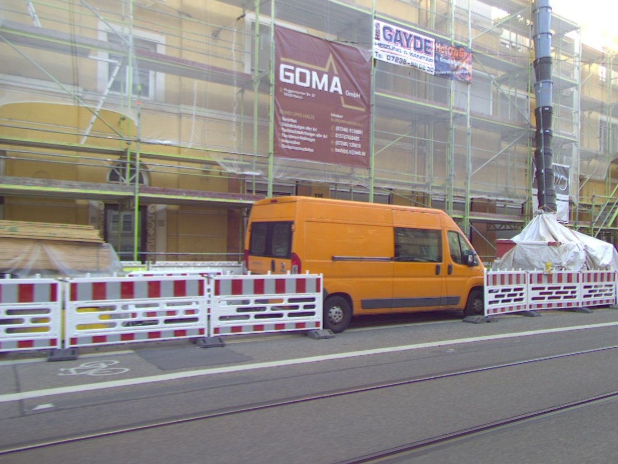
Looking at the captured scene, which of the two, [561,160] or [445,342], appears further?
[561,160]

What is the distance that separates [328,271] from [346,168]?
670cm

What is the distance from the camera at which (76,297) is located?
22.4 ft

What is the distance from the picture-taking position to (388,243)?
9.96m

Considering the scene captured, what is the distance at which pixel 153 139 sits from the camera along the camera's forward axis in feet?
39.3

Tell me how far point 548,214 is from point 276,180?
28.8 feet

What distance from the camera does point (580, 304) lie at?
13.6 meters

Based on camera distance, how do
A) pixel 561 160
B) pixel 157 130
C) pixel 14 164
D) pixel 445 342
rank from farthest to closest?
pixel 561 160 → pixel 157 130 → pixel 14 164 → pixel 445 342

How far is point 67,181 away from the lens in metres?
9.18

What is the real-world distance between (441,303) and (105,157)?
8247mm

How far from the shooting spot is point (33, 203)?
10321mm

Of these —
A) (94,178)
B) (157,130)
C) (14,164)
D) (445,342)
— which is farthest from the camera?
(157,130)

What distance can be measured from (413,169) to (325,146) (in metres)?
5.29

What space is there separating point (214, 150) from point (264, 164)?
49.8 inches

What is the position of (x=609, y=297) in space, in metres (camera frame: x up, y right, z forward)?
(-1.86, 8.74, 14.96)

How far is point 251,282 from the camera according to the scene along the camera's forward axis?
823cm

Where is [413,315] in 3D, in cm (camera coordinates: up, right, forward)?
(-184, 238, 1144)

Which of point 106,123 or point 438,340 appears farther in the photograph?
point 106,123

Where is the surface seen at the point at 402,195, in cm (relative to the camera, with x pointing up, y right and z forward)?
(103, 277, 1499)

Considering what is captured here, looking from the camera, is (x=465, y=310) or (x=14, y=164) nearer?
(x=14, y=164)

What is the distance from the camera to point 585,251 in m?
14.3

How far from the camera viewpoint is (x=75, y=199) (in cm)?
1089

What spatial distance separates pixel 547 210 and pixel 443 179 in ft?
11.0
